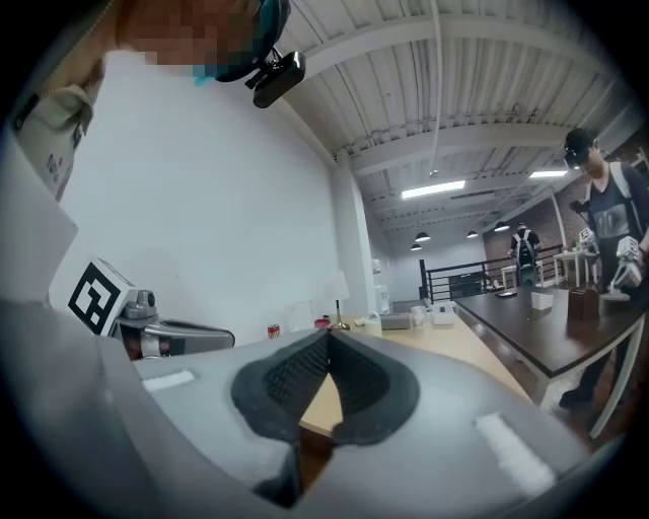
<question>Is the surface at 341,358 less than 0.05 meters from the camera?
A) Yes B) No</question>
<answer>B)</answer>
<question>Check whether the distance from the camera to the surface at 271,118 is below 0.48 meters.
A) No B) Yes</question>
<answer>A)</answer>
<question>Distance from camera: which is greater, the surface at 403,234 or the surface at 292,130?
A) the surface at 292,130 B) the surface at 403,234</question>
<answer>B)</answer>
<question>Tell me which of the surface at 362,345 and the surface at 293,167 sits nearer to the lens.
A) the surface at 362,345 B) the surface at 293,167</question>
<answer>A)</answer>
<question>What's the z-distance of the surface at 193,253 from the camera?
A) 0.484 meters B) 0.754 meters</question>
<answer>A)</answer>
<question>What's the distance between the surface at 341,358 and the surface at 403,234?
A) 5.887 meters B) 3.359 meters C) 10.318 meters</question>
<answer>A)</answer>
